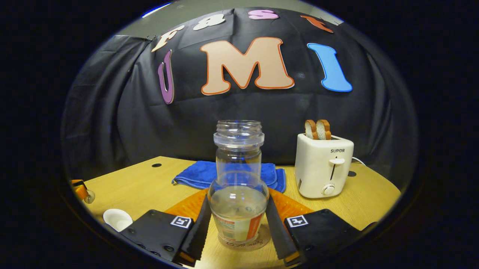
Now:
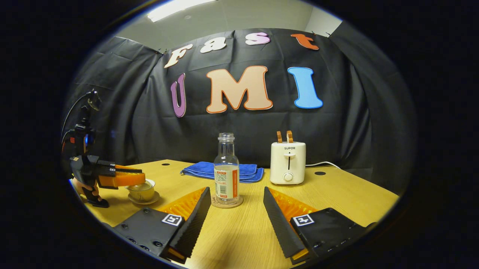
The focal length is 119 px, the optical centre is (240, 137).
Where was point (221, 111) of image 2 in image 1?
[223, 91]
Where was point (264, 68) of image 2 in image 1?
[278, 40]
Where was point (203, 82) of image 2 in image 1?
[196, 58]
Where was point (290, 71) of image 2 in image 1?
[311, 47]
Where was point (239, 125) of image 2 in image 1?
[249, 110]
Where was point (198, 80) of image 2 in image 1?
[190, 56]
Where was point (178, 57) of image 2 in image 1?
[167, 39]
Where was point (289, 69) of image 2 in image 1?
[309, 45]
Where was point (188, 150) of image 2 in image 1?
[182, 146]
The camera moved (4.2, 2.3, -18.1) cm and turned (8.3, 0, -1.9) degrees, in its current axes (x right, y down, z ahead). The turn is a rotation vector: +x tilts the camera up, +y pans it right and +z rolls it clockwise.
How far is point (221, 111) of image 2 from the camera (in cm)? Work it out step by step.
Same point in image 1: (223, 91)
Lens distortion: too large to triangulate
Depth by eye ≈ 65.5 cm
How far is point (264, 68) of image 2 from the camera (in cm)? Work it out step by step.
Same point in image 1: (278, 40)
Lens distortion: too large to triangulate
Depth by eye ≈ 58.0 cm
